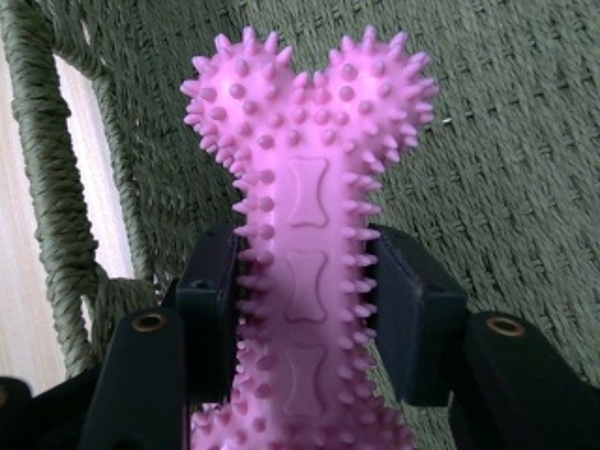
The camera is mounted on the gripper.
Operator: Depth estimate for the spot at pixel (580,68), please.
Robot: 200 mm
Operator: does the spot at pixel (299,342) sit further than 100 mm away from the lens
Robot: No
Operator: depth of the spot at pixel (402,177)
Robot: 204 mm
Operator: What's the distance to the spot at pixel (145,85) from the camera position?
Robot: 204 mm
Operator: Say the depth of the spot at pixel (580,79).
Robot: 198 mm
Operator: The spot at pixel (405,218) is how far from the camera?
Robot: 202 mm
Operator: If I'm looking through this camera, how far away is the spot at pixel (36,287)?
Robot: 228 mm
